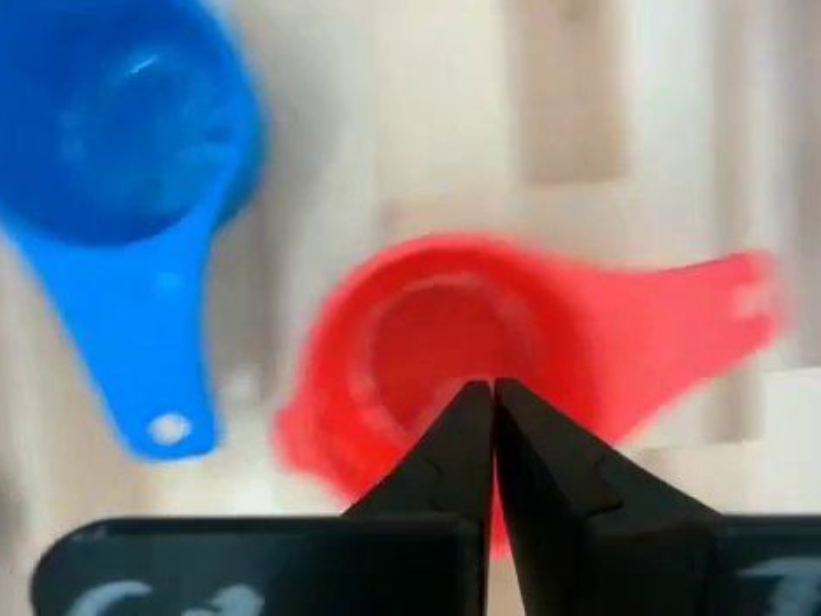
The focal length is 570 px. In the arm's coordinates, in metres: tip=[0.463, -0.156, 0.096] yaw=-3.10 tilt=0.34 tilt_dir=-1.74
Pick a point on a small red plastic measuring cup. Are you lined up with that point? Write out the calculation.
Small red plastic measuring cup: pixel (465, 308)
Going straight down, the gripper lands at: (453, 362)
Gap right in the picture ≈ 0.004 m
Gap up in the picture ≈ 0.018 m
Picture right, in the arm's axes = (cos(yaw), sin(yaw)) = (cos(-3.10), sin(-3.10)) = (-0.999, -0.042)
Picture up, in the arm's axes = (-sin(yaw), cos(yaw)) = (0.042, -0.999)
Move = gap right * picture right + gap up * picture up = 0.004 * (-0.999, -0.042) + 0.018 * (0.042, -0.999) = (-0.003, -0.018) m
Goal = tip + move = (0.463, -0.156) + (-0.003, -0.018) = (0.460, -0.174) m
Distance to move = sqrt((-0.003)^2 + (-0.018)^2) = 0.018 m
Lined up (within 0.02 m)? 0.018 < 0.02, so yes
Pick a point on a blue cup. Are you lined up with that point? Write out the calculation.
Blue cup: pixel (88, 114)
Going straight down, the gripper lands at: (453, 362)
Gap right in the picture ≈ -0.119 m
Gap up in the picture ≈ 0.081 m
Picture right, in the arm's axes = (cos(yaw), sin(yaw)) = (cos(-3.10), sin(-3.10)) = (-0.999, -0.042)
Picture up, in the arm's axes = (-sin(yaw), cos(yaw)) = (0.042, -0.999)
Move = gap right * picture right + gap up * picture up = -0.119 * (-0.999, -0.042) + 0.081 * (0.042, -0.999) = (0.122, -0.076) m
Goal = tip + move = (0.463, -0.156) + (0.122, -0.076) = (0.585, -0.232) m
Distance to move = sqrt(0.122^2 + (-0.076)^2) = 0.144 m
Lined up (within 0.02 m)? 0.144 >= 0.02, so no
